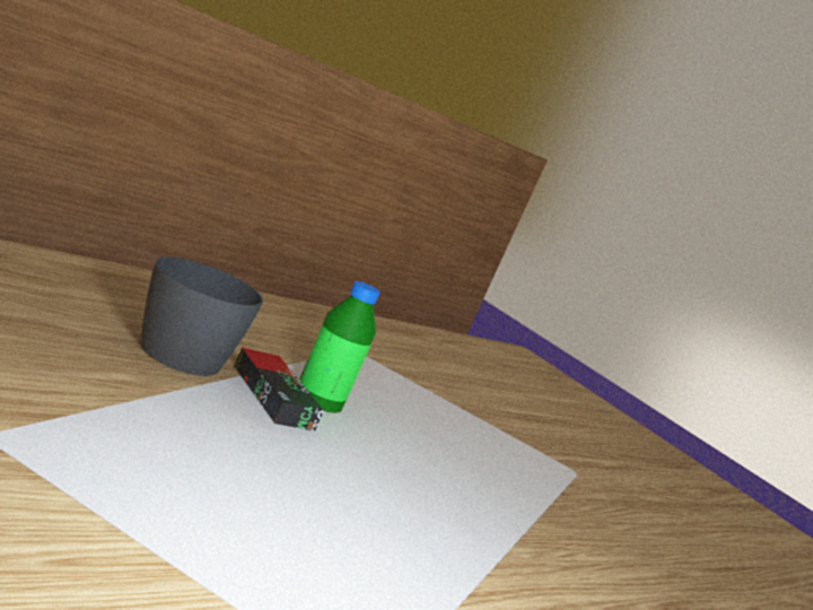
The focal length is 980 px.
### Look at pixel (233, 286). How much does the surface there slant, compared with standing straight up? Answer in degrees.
About 5 deg

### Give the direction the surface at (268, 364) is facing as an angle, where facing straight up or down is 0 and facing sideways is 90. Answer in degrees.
About 0 deg

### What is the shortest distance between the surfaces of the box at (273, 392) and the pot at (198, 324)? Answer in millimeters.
About 15 millimeters

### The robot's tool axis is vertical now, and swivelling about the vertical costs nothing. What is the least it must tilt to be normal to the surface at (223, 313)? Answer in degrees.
About 84 deg

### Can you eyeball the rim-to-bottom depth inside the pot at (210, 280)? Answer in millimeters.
About 86 millimeters

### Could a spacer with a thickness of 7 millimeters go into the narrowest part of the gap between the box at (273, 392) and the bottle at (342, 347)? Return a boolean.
True

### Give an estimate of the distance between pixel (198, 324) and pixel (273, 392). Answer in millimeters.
About 102 millimeters

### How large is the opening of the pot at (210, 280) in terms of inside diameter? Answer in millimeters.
About 114 millimeters

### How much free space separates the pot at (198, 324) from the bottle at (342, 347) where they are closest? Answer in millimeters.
About 72 millimeters

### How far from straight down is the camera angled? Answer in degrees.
About 78 deg

